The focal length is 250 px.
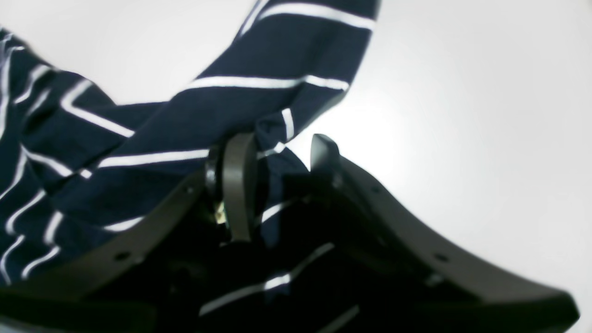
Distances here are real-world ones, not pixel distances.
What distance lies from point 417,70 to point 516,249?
0.082 m

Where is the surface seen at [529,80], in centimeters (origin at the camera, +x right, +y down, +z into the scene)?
(9.2, -3.4, 9.9)

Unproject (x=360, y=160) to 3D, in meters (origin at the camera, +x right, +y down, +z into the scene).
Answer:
(0.027, -0.003, 0.108)

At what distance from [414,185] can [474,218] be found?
2.6 centimetres

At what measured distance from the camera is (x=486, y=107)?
101 millimetres

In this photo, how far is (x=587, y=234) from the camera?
0.096 meters

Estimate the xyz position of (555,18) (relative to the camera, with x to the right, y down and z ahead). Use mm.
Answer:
(102, -58, 97)

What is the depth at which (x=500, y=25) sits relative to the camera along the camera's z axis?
0.100 meters

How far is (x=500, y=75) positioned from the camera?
0.100 metres

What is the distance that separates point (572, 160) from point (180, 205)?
0.143 m

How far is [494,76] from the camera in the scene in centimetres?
10.0

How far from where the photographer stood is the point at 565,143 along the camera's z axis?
0.097 m

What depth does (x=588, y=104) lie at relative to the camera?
3.77 inches

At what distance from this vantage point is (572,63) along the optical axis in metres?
0.097

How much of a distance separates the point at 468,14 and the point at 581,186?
3.17 inches

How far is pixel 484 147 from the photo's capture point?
10.1 cm

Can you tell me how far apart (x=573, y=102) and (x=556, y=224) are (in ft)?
0.157

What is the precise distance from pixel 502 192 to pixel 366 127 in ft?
0.194
